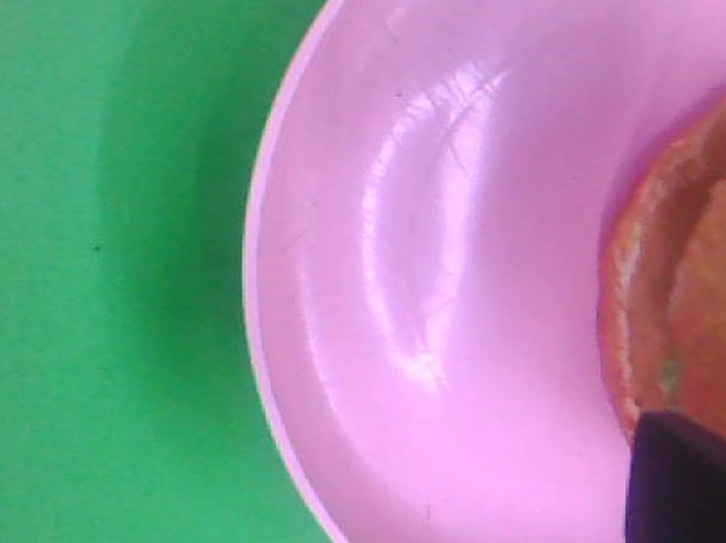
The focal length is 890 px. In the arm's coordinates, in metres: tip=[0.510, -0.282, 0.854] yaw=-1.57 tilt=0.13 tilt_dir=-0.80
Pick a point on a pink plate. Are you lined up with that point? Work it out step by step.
Pink plate: at (549, 15)
Going straight down, the gripper lands at: (231, 276)
Gap right in the image ~ 0.073 m
Gap up in the image ~ 0.062 m
Image right, in the arm's axes = (cos(yaw), sin(yaw)) = (cos(-1.57), sin(-1.57)) = (0.001, -1.000)
Image up, in the arm's axes = (-sin(yaw), cos(yaw)) = (1.000, 0.001)
Move = gap right * image right + gap up * image up = 0.073 * (0.001, -1.000) + 0.062 * (1.000, 0.001) = (0.062, -0.073) m
New position = tip + move = (0.510, -0.282) + (0.062, -0.073) = (0.572, -0.355) m
Distance to move = sqrt(0.062**2 + (-0.073)**2) = 0.096 m
Lined up (within 0.02 m)? 0.096 >= 0.02, so no
